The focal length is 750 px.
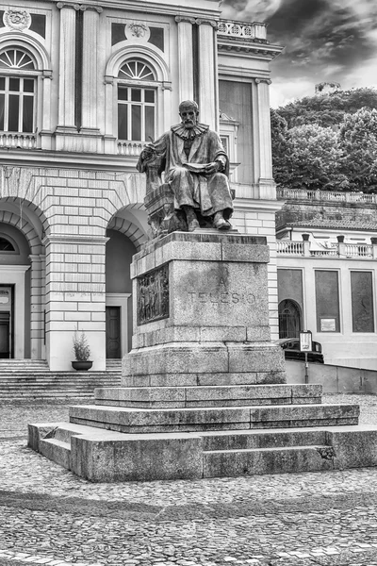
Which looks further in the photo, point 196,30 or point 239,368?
point 196,30

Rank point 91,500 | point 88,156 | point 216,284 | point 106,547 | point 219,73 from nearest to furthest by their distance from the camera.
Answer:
1. point 106,547
2. point 91,500
3. point 216,284
4. point 88,156
5. point 219,73

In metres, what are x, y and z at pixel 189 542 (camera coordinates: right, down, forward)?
(0.01, 1.63, 4.69)

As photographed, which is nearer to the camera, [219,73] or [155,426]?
[155,426]

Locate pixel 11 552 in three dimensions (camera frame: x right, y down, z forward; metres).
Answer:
(-1.06, 1.62, 4.50)

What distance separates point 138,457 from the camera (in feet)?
22.7

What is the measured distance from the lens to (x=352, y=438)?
7.59m

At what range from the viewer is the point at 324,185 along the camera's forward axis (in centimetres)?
6141

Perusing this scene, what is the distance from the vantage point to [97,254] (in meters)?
26.3

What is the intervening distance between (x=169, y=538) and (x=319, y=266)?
31.5m

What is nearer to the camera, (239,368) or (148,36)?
(239,368)

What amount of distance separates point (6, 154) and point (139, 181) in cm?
484

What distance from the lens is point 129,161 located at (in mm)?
27141

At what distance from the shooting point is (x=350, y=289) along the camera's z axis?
117 ft

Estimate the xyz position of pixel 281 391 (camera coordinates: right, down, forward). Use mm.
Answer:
(1048, 1218, 8430)

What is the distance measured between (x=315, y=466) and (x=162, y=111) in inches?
891

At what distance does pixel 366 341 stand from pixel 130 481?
29921mm

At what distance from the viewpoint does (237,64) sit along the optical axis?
32.6 metres

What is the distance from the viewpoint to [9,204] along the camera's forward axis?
27.7 meters

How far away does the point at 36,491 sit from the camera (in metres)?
6.63

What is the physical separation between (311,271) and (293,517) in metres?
30.7

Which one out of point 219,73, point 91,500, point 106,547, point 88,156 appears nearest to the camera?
point 106,547

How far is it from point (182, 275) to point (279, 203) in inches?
901
